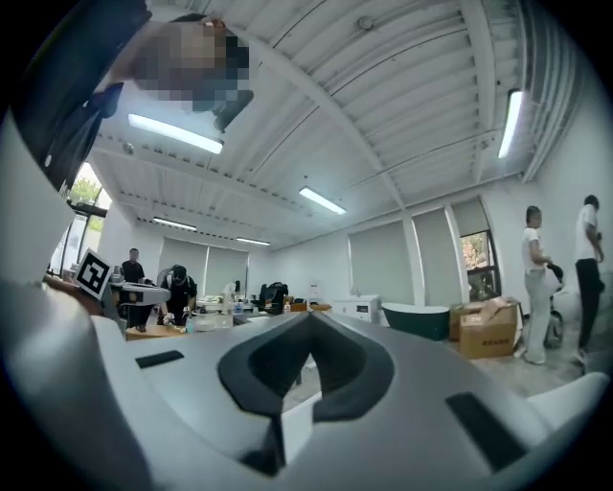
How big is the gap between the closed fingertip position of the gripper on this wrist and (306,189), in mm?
2195

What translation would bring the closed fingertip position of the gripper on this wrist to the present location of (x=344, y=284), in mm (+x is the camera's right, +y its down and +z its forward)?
(935, 1116, 3770)

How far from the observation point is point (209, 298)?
4614 millimetres

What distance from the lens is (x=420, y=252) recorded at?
2.784 m

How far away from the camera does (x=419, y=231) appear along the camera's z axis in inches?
113.11

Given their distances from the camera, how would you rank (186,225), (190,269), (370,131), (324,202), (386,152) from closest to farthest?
(370,131), (386,152), (324,202), (186,225), (190,269)

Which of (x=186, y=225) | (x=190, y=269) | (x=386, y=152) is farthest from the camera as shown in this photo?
(x=190, y=269)

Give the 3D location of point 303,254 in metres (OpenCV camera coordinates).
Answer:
(-0.282, 0.449, 5.218)

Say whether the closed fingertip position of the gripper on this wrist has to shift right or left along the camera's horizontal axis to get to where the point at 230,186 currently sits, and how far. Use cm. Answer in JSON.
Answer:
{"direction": "left", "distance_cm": 135.4}

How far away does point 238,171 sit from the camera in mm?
2059

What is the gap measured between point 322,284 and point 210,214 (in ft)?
12.475

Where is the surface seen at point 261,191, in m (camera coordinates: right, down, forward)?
(-0.935, -0.972, 2.597)

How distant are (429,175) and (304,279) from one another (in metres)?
4.524

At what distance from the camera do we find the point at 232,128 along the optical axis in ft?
4.385

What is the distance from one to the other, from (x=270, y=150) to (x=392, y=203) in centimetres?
280.8

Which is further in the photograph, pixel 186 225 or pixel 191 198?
pixel 186 225

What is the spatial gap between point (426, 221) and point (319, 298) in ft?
11.822

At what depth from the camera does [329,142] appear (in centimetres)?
166.8

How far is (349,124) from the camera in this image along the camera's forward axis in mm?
1252

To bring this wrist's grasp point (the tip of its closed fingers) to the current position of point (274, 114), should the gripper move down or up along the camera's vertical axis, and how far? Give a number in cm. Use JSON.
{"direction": "up", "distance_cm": 146.3}

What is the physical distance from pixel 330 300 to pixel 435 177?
12.889 feet

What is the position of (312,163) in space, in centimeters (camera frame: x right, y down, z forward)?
(2.7, -119.8, 204.1)

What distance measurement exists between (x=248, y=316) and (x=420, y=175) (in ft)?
11.761

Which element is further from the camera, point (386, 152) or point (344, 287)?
point (344, 287)

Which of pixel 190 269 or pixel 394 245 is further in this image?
pixel 190 269

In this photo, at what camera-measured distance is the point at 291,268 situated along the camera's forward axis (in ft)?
18.002

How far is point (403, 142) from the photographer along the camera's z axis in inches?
61.30
